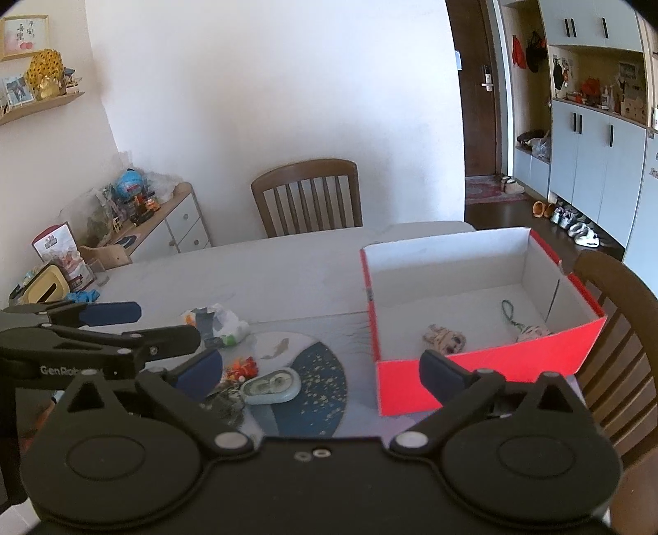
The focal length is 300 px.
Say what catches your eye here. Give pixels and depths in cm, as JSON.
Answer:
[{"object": "cluttered sideboard", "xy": [165, 222], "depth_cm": 108.1}, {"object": "table", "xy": [267, 264], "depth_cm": 65.4}, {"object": "red box", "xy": [473, 325], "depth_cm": 40.3}]

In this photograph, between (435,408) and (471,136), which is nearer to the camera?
(435,408)

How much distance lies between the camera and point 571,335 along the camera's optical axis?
238 mm

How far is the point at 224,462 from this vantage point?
0.049m

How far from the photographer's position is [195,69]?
3.261 ft

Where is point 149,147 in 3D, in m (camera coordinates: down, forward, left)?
(-0.636, 1.193, 0.820)

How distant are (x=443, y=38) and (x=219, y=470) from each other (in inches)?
56.64

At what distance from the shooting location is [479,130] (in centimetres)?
247.5

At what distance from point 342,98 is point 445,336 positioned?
1100mm

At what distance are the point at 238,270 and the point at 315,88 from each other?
879 mm

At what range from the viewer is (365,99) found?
1.097m

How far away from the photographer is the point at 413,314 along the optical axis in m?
0.448

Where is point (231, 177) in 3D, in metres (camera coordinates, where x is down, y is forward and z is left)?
(-0.475, 1.303, 0.413)

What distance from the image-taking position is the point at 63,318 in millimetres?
165

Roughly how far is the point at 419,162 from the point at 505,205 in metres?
1.567

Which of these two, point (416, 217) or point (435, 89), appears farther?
point (416, 217)

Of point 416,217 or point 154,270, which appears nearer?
point 154,270

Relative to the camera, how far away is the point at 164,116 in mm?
1110
